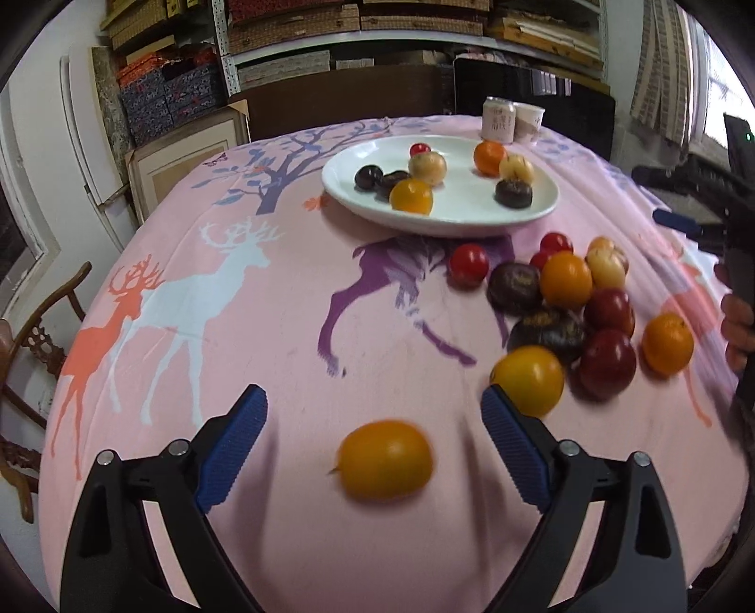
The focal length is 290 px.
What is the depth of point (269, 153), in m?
0.46
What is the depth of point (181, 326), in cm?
18.6
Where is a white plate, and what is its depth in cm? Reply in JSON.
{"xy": [465, 207], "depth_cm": 26.4}
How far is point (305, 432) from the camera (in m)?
0.14
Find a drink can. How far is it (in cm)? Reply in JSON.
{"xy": [499, 113], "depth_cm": 40.3}
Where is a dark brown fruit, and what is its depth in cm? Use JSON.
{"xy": [515, 284], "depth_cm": 17.5}
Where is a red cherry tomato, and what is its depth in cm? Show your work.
Pixel: (470, 264)
Edge pixels: (448, 265), (489, 265)
Apparent span = 489 - 448 = 41 px
True span ≈ 2.9 cm
Distance from the camera = focal length * true span / apparent span = 290 * 2.9 / 41 = 20.5 cm
